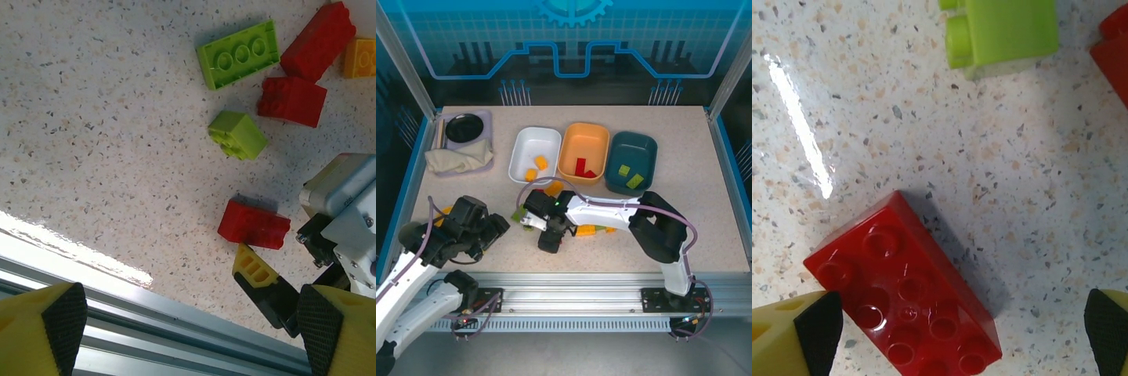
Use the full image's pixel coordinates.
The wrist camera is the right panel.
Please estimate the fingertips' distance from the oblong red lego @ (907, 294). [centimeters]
1.7 cm.
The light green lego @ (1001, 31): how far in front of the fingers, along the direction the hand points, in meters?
0.006 m.
